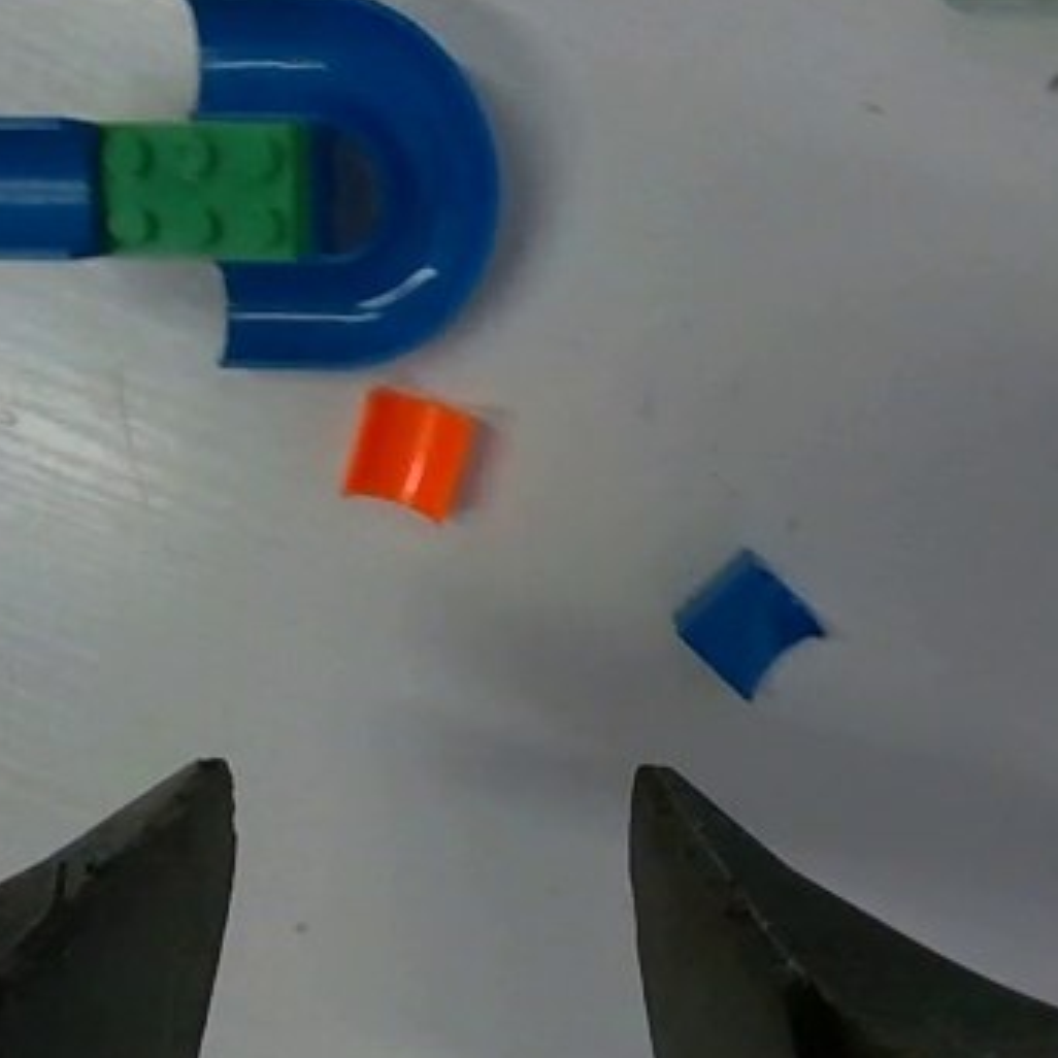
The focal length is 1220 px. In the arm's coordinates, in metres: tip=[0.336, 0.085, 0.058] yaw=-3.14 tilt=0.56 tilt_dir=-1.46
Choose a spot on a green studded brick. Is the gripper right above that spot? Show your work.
Green studded brick: pixel (208, 187)
Going straight down, the gripper lands at: (460, 663)
Gap right in the image ≈ -0.028 m
Gap up in the image ≈ 0.070 m
Image right, in the arm's axes = (cos(yaw), sin(yaw)) = (cos(-3.14), sin(-3.14)) = (-1.000, -0.002)
Image up, in the arm's axes = (-sin(yaw), cos(yaw)) = (0.002, -1.000)
Move = gap right × image right + gap up × image up = -0.028 × (-1.000, -0.002) + 0.070 × (0.002, -1.000) = (0.028, -0.070) m
New position = tip + move = (0.336, 0.085) + (0.028, -0.070) = (0.364, 0.015) m
Length of the move = √(0.028² + (-0.070)²) = 0.075 m
Lined up (within 0.02 m)? 0.075 ≥ 0.02, so no
